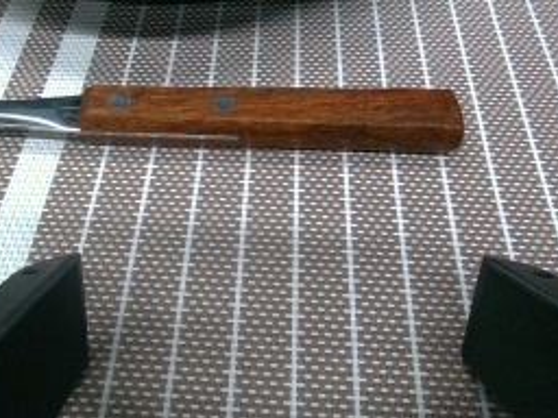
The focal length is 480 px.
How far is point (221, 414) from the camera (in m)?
0.096
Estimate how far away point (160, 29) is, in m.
0.151
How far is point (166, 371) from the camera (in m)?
0.100
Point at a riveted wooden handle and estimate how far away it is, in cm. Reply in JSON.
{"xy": [406, 120], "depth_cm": 11.9}
